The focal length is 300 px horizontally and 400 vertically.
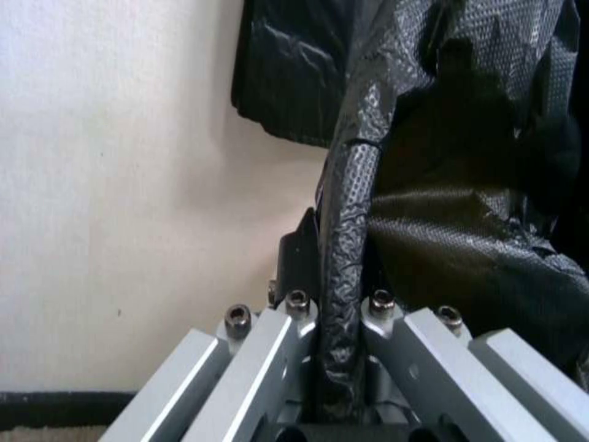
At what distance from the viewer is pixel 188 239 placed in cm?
33.9

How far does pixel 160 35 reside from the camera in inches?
10.05

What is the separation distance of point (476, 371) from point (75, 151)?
0.332 metres

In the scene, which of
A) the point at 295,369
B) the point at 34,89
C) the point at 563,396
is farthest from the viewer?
the point at 34,89

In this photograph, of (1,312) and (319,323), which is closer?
(319,323)

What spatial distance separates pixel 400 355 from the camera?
0.088 m

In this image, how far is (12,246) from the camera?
0.977 ft

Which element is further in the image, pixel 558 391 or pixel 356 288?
pixel 356 288

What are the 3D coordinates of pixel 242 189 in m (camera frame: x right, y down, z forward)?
(-0.058, -0.028, 0.331)

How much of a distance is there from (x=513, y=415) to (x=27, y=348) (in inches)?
18.39

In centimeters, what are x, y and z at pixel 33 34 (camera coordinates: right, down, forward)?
(-20.9, -11.3, 23.6)

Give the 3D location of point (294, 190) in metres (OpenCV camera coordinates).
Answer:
(-0.001, -0.028, 0.346)

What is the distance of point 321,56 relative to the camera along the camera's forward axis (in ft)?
0.778

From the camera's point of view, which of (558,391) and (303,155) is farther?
(303,155)

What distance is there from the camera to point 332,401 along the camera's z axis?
9.4 centimetres

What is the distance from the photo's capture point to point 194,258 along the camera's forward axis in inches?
13.80

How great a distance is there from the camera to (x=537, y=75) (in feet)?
0.447

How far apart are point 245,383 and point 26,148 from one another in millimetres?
312

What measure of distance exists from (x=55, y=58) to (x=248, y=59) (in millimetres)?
164

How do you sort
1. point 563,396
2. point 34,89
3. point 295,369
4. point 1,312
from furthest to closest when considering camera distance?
point 1,312 → point 34,89 → point 295,369 → point 563,396

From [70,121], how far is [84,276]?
0.133 m

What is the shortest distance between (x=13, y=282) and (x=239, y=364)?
37.0 centimetres

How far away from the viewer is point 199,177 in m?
0.314
